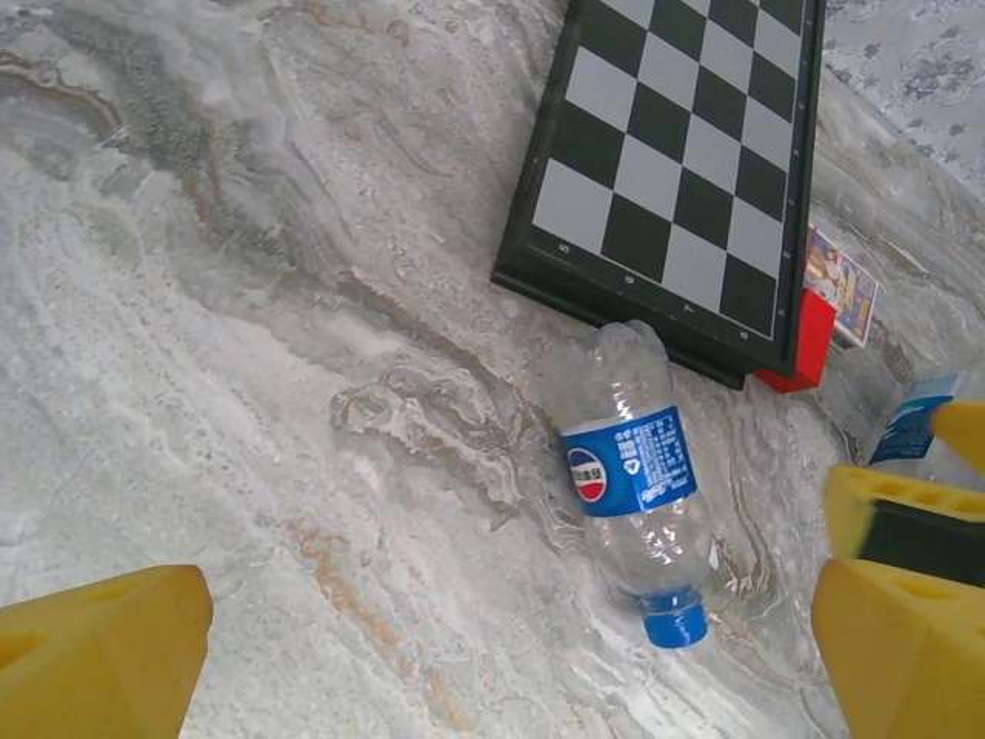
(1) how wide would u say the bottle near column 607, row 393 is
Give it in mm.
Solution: 55
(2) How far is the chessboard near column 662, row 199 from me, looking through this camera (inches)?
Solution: 13.2
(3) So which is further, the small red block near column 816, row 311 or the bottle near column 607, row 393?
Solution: small red block
